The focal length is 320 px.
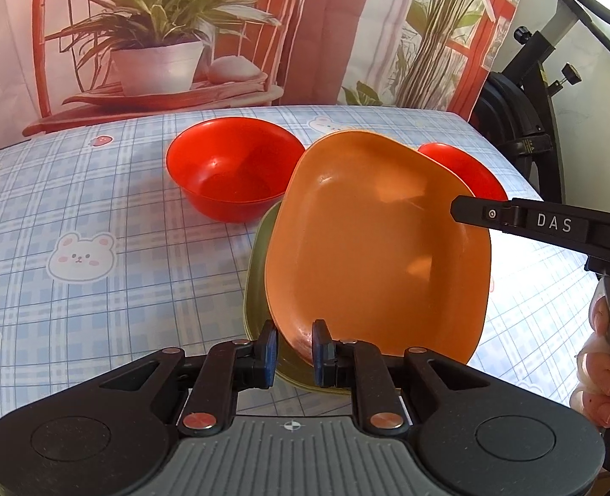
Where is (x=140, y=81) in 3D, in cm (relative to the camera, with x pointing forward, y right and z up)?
(38.9, -24.8, 25.6)

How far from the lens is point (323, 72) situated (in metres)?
0.51

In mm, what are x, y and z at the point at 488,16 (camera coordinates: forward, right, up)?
(458, 403, 496)

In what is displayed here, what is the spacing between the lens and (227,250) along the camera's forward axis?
248 mm

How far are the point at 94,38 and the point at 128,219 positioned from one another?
312 millimetres

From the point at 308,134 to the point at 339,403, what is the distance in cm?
29.9

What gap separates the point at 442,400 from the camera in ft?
0.21

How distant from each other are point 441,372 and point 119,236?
252 millimetres

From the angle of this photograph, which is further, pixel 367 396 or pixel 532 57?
pixel 532 57

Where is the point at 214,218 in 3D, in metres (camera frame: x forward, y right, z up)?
(0.250, -0.073, 0.024)

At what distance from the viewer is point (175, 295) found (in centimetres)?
21.6

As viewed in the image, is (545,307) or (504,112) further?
(504,112)

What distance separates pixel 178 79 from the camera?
1.356 feet

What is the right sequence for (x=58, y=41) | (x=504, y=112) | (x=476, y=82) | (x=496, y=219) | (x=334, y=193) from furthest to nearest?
(x=504, y=112) > (x=476, y=82) > (x=58, y=41) > (x=334, y=193) > (x=496, y=219)

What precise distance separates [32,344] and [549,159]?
96.5 cm

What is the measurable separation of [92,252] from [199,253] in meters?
0.09

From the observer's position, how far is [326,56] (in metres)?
0.49

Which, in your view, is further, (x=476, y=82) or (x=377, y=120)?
(x=476, y=82)

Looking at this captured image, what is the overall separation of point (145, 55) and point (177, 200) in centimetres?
28.1

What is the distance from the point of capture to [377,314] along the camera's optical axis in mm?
179

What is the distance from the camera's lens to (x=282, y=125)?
37.4 cm

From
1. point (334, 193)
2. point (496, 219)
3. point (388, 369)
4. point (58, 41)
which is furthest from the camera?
point (58, 41)

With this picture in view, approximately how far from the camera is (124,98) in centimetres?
40.0
